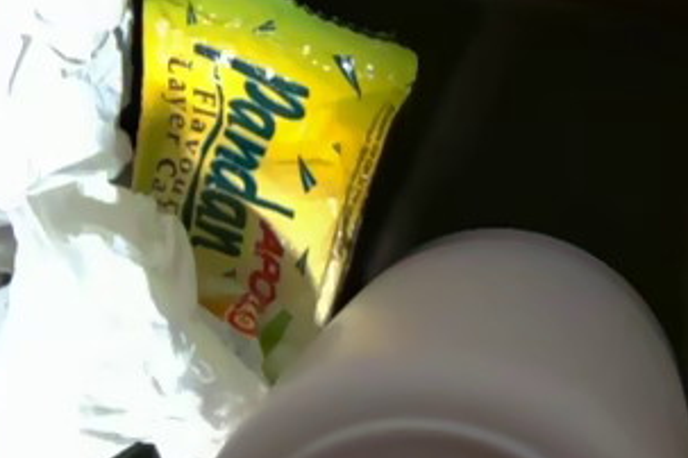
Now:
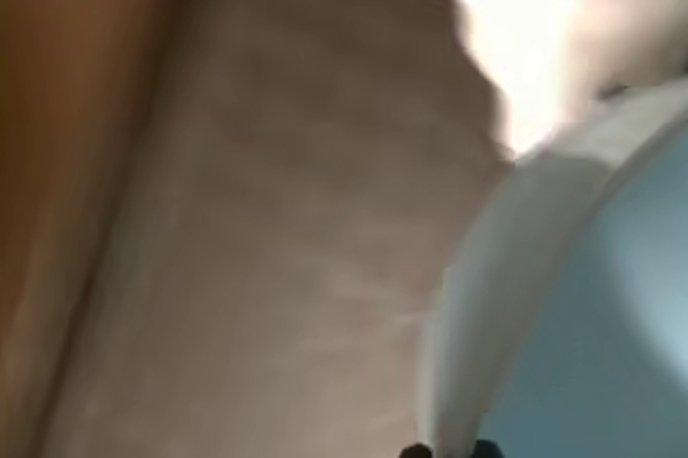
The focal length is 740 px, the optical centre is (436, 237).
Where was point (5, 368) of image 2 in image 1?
out of view
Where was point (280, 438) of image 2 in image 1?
out of view
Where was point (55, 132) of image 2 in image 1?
out of view
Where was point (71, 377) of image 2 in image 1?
out of view
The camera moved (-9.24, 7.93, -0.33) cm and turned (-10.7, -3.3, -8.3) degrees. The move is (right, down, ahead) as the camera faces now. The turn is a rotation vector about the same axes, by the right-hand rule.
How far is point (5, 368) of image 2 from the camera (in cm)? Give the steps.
Match in image 1: out of view, so can't triangulate
Depth ~ 24.9 cm
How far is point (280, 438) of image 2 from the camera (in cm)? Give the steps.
Match in image 1: out of view, so can't triangulate
Depth ~ 22.6 cm
